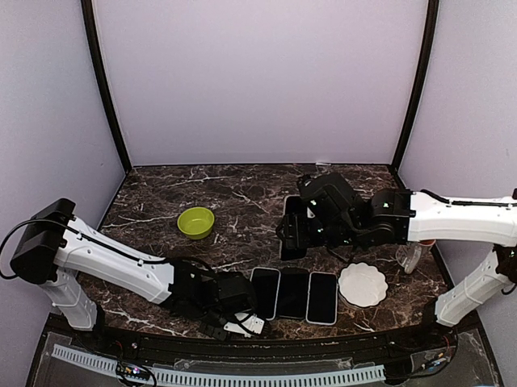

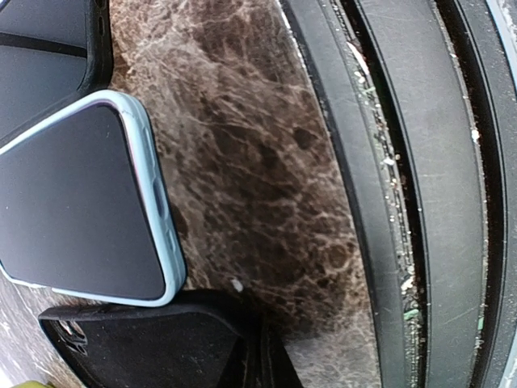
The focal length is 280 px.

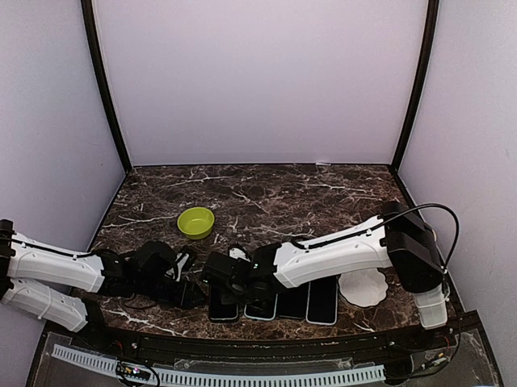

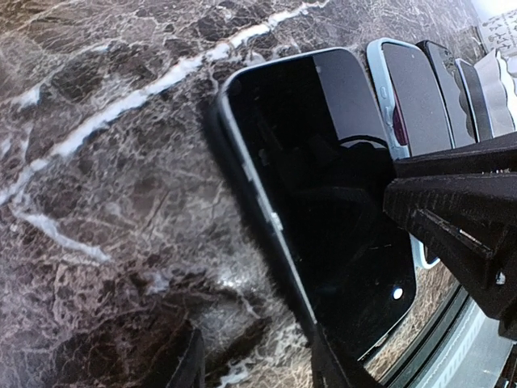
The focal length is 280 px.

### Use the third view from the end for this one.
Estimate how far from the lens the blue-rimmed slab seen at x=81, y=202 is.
~8.9 cm

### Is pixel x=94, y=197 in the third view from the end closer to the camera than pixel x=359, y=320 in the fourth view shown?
Yes

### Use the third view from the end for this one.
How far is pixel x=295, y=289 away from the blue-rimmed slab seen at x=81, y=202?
~8.2 cm

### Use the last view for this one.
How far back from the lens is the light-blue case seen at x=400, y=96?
~14.0 cm

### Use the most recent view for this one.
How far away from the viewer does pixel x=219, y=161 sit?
~10.4 cm

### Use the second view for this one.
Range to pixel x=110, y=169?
~8.1 cm

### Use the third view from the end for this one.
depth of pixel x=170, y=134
~8.2 cm

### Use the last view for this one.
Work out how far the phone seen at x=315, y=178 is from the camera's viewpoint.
~10.4 cm

